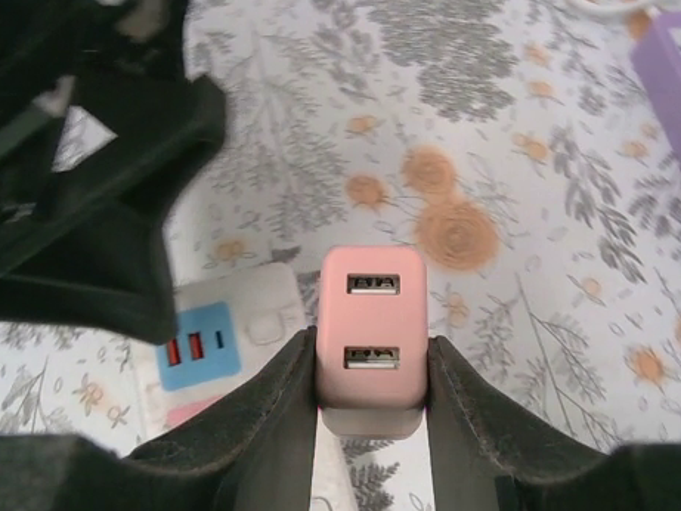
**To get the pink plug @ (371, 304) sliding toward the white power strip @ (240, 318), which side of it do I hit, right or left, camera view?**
right

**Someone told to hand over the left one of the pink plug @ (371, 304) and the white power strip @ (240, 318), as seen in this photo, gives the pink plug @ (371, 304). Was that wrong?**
yes

